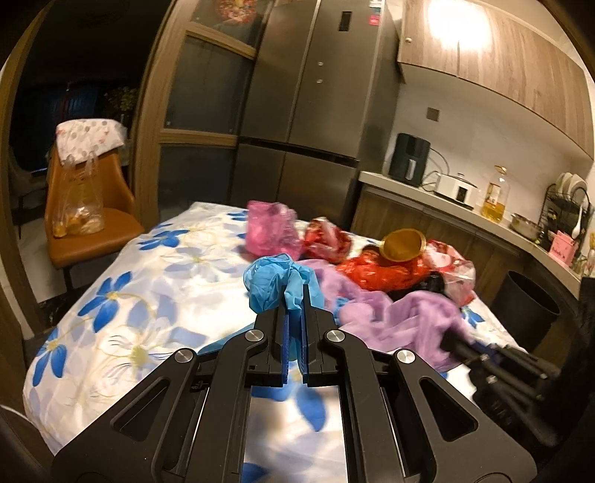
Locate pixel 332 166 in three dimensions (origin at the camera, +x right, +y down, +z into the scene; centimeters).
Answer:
(16.7, -31.4, 97.4)

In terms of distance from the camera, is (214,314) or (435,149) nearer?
(214,314)

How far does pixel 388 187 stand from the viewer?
974mm

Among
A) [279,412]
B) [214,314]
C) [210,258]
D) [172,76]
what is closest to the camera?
[279,412]

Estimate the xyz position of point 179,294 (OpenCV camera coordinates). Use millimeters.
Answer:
(-134, 66, 232)

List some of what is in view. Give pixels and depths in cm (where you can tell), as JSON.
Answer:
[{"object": "crumpled blue glove", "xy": [273, 281], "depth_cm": 12.7}, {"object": "orange chair", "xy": [119, 224], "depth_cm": 72.6}, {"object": "dark bin", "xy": [528, 308]}, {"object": "gold cup", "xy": [404, 245], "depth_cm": 32.6}, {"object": "purple glove", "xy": [405, 312], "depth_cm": 16.0}, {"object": "bench", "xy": [123, 297], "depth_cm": 19.9}]

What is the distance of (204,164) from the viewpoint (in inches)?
46.12

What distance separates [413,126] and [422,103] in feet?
0.649

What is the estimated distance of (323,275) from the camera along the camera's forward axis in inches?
10.11

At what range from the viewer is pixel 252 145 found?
3.872ft

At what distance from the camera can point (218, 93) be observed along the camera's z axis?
1.052 meters

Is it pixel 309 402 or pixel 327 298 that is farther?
pixel 327 298

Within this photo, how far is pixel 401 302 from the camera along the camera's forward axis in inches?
6.57

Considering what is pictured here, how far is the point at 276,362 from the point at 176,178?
1209 mm

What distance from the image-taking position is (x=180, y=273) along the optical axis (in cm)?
26.9

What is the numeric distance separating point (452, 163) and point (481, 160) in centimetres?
23.0

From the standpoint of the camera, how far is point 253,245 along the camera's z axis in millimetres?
341

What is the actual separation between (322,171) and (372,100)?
1.347 ft
